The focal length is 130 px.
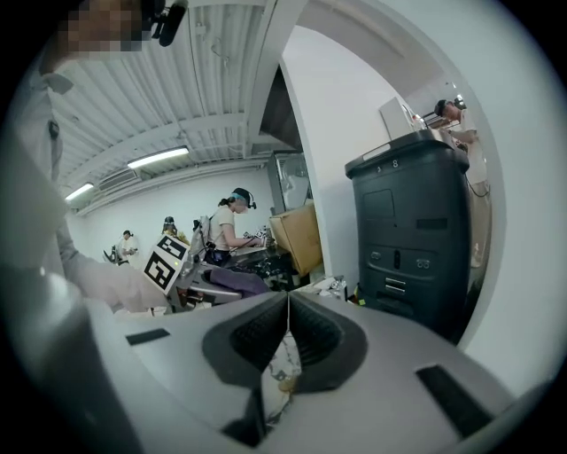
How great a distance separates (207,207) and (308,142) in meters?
3.102

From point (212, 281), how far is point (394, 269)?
2.253 feet

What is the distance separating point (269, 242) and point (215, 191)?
8.659 ft

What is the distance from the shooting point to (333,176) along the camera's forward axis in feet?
2.752

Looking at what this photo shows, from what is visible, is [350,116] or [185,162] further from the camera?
[185,162]

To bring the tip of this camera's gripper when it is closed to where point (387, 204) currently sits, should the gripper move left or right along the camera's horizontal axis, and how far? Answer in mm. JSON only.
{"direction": "right", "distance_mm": 430}

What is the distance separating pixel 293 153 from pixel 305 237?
1300 mm

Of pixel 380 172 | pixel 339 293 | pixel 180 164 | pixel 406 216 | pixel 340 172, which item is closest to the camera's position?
pixel 339 293

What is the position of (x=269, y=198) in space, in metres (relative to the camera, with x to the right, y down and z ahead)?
(-0.485, -0.751, 3.490)

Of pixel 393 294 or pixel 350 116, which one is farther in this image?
pixel 350 116

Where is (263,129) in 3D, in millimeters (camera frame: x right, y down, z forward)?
(-427, -1701, 2014)

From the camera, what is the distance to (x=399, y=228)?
45.8cm

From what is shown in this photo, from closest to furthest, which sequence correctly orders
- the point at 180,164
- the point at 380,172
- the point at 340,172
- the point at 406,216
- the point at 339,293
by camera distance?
the point at 339,293
the point at 406,216
the point at 380,172
the point at 340,172
the point at 180,164

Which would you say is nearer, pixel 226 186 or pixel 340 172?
pixel 340 172

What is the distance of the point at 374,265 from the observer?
0.603 meters

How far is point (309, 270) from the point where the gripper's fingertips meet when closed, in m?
0.897

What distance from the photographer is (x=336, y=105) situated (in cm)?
86.5

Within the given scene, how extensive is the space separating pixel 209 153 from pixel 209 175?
58.6cm

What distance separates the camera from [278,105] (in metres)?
1.524

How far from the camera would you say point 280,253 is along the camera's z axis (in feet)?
3.182

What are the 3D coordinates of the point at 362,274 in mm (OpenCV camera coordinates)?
(433, 279, 693)

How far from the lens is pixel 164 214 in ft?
8.755

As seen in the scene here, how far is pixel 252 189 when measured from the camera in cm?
338.2

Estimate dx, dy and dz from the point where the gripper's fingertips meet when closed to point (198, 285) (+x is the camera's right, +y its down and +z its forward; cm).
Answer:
(-15.2, 5.4, 9.5)

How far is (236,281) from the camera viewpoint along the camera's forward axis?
236mm

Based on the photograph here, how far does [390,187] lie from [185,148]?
100.27 inches

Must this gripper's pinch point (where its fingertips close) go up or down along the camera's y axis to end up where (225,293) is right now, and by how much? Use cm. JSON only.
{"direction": "down", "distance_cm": 6.9}
